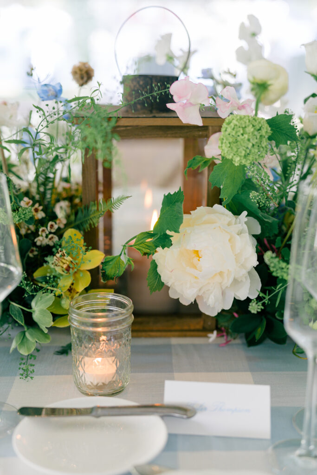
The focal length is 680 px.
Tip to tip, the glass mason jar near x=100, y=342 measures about 0.11 m.
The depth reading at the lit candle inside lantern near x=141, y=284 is 0.84 m.
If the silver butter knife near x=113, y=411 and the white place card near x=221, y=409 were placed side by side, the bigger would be the silver butter knife.
